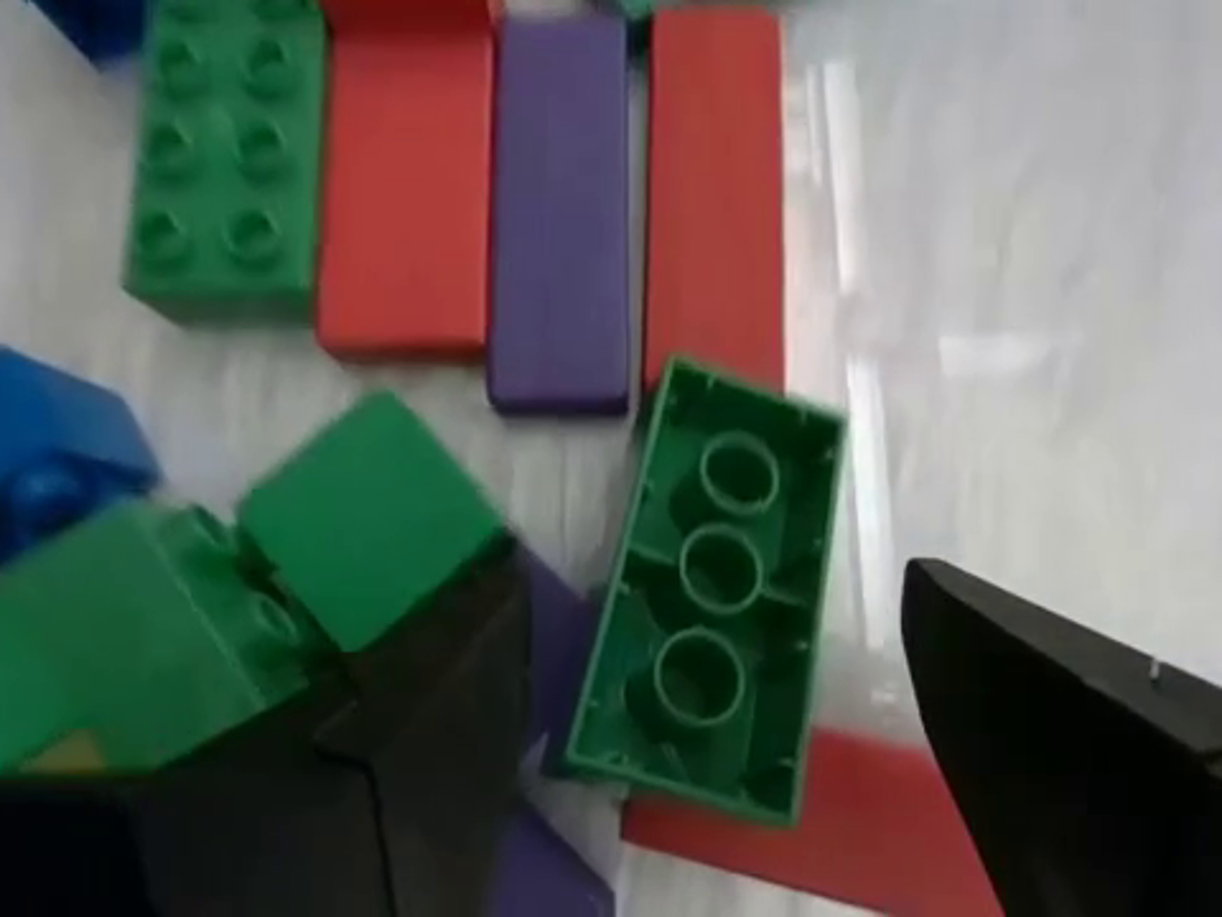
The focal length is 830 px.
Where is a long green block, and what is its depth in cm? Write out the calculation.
Pixel: (370, 520)
Endpoints: (287, 589), (452, 457)
Span in pixels = √((452 − 287)² + (589 − 457)²) = 211 px
Physical span ≈ 3.1 cm
Distance from the camera = focal length × physical span ÷ span in pixels = 830 × 3.1 ÷ 211 = 12.2 cm
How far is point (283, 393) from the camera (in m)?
0.157
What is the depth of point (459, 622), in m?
0.084
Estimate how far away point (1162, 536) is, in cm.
15.3
